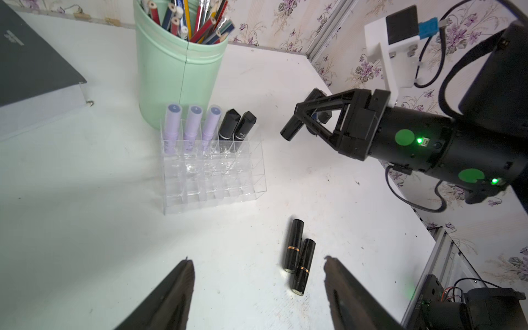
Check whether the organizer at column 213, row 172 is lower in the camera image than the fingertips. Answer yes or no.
No
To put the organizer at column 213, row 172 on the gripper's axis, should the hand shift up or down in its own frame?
Down
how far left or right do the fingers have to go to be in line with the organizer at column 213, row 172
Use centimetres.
Left by 7.7 centimetres
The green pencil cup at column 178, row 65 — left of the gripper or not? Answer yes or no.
Yes
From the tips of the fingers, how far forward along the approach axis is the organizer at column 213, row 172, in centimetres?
Approx. 20.0 centimetres
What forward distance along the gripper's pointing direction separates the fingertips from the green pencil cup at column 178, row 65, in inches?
Approx. 6.4 inches
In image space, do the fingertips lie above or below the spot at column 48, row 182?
Below
